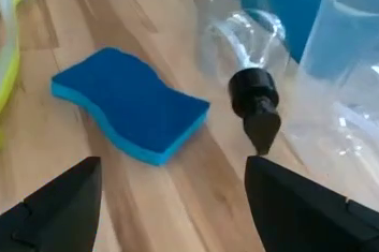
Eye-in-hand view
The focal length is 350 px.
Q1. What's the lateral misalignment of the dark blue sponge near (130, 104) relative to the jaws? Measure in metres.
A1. 0.023 metres to the left

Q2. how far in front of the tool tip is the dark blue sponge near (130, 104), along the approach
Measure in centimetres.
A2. 14.1 centimetres

